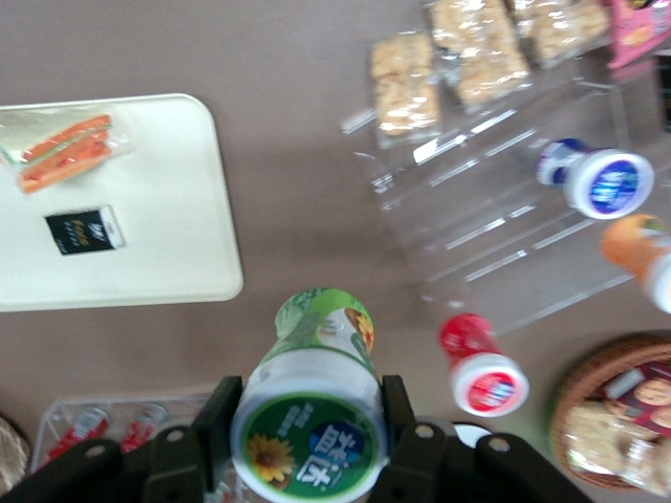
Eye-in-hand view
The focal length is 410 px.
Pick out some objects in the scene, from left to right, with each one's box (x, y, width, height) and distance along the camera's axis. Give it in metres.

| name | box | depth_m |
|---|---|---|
| white tray | [0, 94, 243, 217] | 0.504 |
| wrapped sandwich | [0, 107, 127, 87] | 0.454 |
| clear plastic tray | [31, 394, 179, 78] | 0.648 |
| red and white bottle | [42, 408, 69, 57] | 0.631 |
| small black packet | [45, 205, 80, 51] | 0.493 |
| red and white bottle | [121, 403, 48, 50] | 0.639 |
| clear plastic tray | [350, 60, 318, 273] | 0.506 |
| red and white bottle | [439, 313, 90, 104] | 0.325 |
| brown wicker basket | [550, 331, 121, 159] | 0.570 |
| orange and white bottle | [601, 214, 70, 98] | 0.319 |
| pink snack package | [607, 0, 64, 69] | 0.366 |

